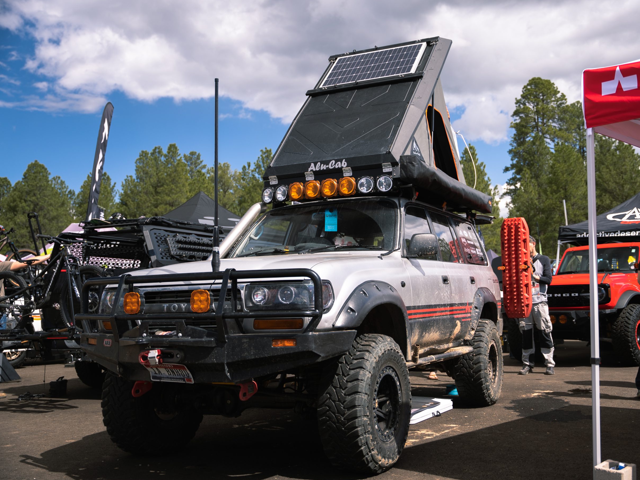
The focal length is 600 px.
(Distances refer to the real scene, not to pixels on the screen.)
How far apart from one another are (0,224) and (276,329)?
3428 centimetres

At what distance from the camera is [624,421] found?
19.0ft

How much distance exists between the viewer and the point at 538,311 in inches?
373

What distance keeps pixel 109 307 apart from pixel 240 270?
1235 millimetres

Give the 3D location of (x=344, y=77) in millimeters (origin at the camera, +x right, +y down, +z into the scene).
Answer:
(301, -1982, 7296)

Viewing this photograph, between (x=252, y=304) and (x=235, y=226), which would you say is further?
(x=235, y=226)

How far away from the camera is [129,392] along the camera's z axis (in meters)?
4.68

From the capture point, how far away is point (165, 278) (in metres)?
4.14

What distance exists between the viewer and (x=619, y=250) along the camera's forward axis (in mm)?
11704

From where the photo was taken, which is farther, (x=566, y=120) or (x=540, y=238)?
(x=566, y=120)

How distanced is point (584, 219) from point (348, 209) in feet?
103

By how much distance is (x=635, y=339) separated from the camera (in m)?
9.91

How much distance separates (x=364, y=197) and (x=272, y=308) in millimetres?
2052

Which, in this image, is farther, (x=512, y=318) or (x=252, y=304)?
(x=512, y=318)

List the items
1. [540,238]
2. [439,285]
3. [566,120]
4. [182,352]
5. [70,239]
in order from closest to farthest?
[182,352] < [439,285] < [70,239] < [540,238] < [566,120]

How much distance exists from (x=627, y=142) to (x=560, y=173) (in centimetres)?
3032

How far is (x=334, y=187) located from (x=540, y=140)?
38903 mm

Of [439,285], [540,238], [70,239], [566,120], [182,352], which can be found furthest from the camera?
[566,120]

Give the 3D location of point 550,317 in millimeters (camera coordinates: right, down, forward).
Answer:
(4062, 1364, 10529)

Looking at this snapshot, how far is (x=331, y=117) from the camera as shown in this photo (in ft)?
21.4

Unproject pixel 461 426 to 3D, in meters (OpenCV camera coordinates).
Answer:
(1.37, 1.81, 5.80)

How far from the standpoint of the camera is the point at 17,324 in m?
8.25

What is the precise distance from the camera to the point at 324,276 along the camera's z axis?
400 centimetres
